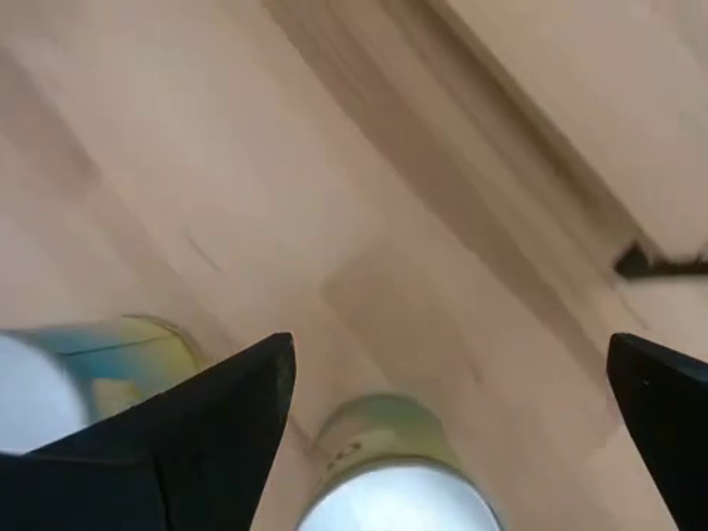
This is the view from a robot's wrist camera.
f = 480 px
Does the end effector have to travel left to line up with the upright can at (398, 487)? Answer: Yep
